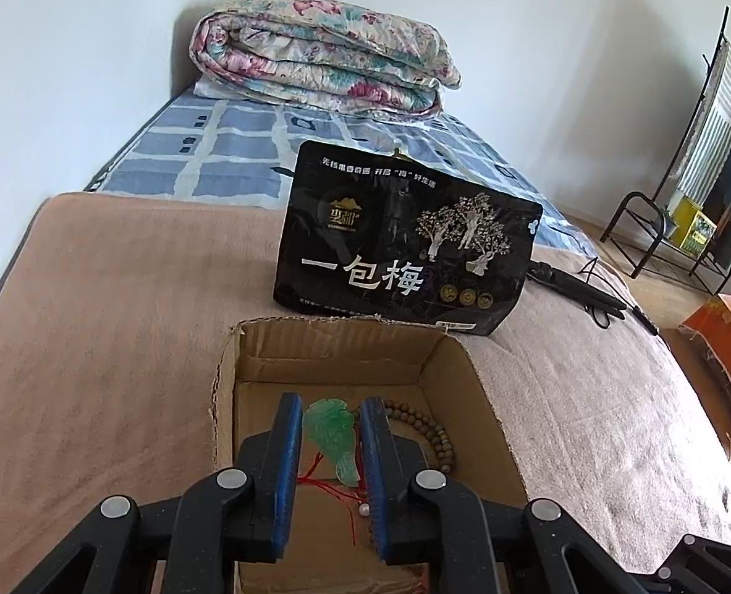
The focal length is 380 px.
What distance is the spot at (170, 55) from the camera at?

about 0.705 m

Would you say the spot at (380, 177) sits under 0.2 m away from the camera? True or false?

false

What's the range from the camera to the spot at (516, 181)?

about 0.983 m

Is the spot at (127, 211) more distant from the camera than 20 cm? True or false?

true

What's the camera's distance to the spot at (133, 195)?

about 0.432 m

